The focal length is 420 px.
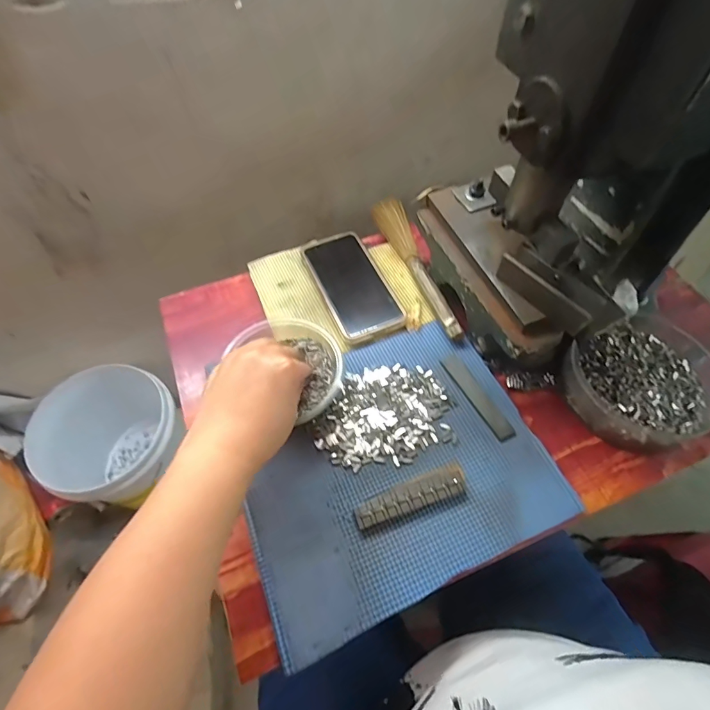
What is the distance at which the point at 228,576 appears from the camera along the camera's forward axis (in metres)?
0.350

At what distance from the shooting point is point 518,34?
31.8cm

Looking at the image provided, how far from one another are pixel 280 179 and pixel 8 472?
72.1 centimetres

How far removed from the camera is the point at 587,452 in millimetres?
404

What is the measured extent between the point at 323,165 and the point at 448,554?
539mm

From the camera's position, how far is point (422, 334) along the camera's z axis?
0.463 metres

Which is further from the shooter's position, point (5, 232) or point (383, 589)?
point (5, 232)

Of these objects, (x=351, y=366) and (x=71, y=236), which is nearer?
(x=351, y=366)

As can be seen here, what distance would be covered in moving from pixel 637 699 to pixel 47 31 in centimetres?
70.4

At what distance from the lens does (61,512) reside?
84.8 centimetres

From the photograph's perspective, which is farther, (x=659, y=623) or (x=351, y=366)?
(x=659, y=623)

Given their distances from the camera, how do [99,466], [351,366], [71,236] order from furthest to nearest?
[99,466]
[71,236]
[351,366]

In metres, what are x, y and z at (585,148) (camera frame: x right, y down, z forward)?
(0.160, -0.143, 0.290)

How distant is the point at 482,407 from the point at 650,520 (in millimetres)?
743

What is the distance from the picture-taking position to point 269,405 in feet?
1.018

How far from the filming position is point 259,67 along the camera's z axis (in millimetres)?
498

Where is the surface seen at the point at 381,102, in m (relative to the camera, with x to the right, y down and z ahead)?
(0.035, -0.332, 0.550)

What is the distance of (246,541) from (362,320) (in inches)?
9.66

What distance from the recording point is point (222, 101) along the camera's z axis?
1.720 feet

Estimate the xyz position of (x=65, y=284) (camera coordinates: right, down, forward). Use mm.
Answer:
(-485, -119, 702)

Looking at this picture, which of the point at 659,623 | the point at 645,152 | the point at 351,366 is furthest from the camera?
the point at 659,623

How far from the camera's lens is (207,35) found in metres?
0.460

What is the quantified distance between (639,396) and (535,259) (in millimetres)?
166
